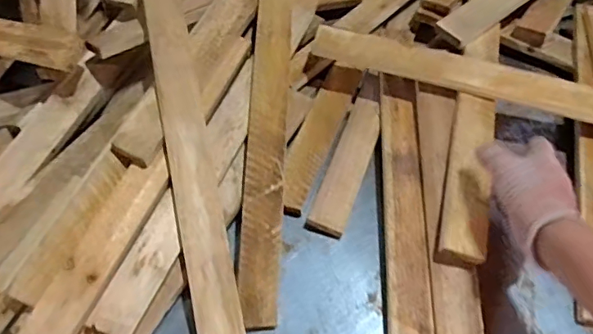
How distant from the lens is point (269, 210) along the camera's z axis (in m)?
0.63

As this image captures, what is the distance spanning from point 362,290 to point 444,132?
233 millimetres

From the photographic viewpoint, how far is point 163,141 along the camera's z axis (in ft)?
2.09

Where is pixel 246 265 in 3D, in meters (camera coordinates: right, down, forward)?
(-0.058, 0.115, 0.606)

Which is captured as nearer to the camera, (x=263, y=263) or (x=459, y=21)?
(x=263, y=263)

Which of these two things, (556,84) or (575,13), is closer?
(556,84)

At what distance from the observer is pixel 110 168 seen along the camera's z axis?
642 mm

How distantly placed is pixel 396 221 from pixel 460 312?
0.424 ft

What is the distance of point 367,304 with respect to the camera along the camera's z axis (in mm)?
602

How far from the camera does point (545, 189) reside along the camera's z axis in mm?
499

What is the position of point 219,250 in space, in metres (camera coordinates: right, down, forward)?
(-0.086, 0.094, 0.587)

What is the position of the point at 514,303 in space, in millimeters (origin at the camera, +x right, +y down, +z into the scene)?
(257, 161, 592)

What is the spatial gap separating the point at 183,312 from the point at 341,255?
0.656ft

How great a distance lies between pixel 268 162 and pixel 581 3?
60.3cm

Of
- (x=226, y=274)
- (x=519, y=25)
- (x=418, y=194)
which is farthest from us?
(x=519, y=25)

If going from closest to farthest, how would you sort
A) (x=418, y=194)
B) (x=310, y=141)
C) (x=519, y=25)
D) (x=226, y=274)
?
1. (x=226, y=274)
2. (x=418, y=194)
3. (x=310, y=141)
4. (x=519, y=25)

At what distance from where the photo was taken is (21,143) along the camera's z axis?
0.70m

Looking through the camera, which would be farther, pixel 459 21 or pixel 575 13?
pixel 575 13

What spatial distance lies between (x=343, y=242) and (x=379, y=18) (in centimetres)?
36.9

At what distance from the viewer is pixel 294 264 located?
0.64 m

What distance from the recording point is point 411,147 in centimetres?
68.4

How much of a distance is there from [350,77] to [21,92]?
51.2 centimetres

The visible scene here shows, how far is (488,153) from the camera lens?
554 mm
